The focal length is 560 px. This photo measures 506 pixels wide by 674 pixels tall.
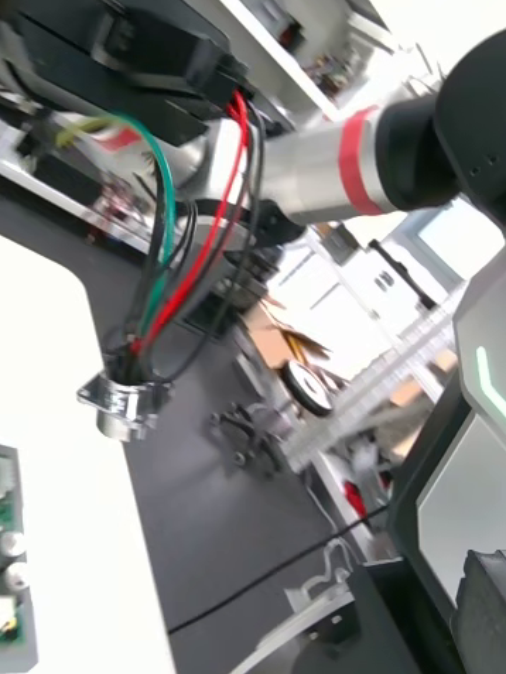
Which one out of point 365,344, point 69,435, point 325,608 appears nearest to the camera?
point 325,608

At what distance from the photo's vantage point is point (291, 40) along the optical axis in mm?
2941

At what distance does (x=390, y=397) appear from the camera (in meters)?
3.443

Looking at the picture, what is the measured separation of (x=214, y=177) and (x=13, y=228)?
7.644 feet

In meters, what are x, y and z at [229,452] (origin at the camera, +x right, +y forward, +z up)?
(-0.121, 2.847, -0.590)

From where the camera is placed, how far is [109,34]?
0.240 m

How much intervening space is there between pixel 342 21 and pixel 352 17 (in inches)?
3.04

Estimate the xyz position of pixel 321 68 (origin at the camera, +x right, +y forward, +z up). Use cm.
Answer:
(40.7, 326.6, 160.2)

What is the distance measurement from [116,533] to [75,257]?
2.293m

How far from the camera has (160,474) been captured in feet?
7.530

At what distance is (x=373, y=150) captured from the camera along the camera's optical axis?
0.452 meters

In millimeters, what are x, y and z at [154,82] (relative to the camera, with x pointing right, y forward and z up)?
(-43, 240, 113)

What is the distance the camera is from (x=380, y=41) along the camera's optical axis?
130.07 inches

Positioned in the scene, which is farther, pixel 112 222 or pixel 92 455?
pixel 112 222

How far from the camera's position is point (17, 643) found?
0.329 metres

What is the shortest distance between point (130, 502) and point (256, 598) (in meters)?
1.699

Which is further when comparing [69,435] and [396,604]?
[69,435]

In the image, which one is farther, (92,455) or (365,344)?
(365,344)

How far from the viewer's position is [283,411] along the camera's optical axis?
3465mm

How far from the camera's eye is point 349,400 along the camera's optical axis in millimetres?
3365

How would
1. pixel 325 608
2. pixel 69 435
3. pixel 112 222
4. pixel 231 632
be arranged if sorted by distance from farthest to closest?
pixel 112 222, pixel 231 632, pixel 69 435, pixel 325 608

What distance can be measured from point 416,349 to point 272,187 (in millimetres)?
2850

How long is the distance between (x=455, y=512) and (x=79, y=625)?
0.407 meters
